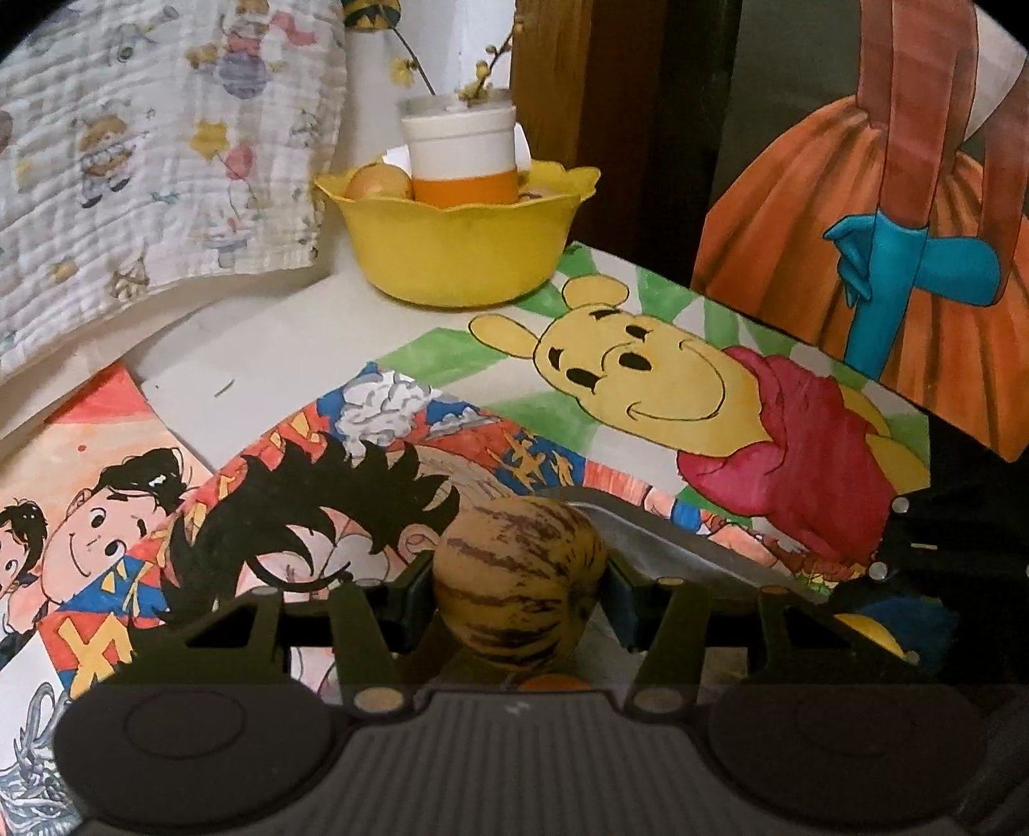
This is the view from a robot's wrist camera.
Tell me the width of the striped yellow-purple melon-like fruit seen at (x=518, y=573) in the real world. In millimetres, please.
49
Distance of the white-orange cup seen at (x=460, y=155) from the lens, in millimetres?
279
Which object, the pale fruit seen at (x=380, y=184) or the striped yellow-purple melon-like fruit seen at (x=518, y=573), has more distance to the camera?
pale fruit
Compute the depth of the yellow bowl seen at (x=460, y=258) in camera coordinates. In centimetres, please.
30.0
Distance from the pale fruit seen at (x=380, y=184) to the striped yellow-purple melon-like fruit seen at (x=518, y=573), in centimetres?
30.6
